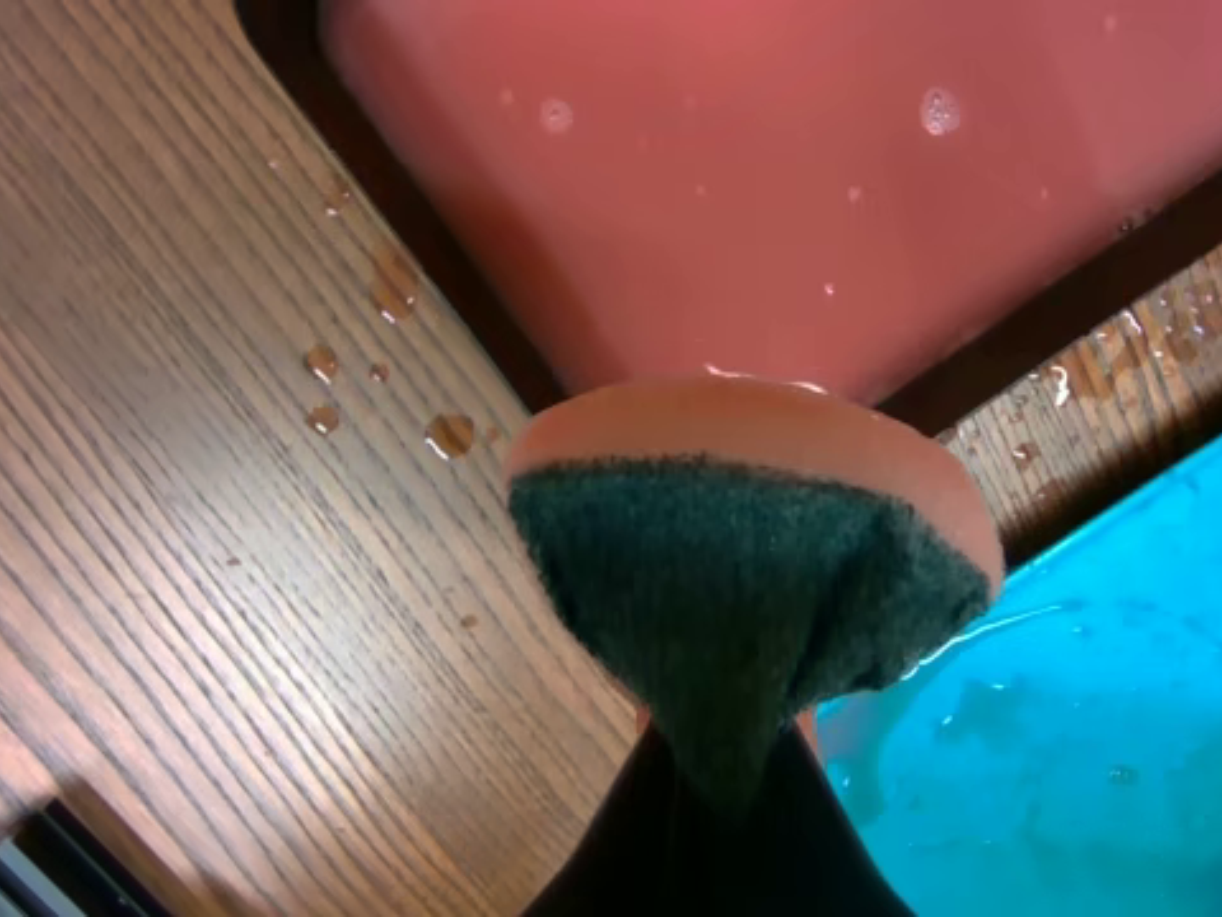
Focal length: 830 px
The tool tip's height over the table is 15.7 centimeters.
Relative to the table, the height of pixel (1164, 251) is 2.4 centimeters.
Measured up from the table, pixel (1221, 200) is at 1.8 centimeters.
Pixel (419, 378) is 0.0 centimeters above the table.
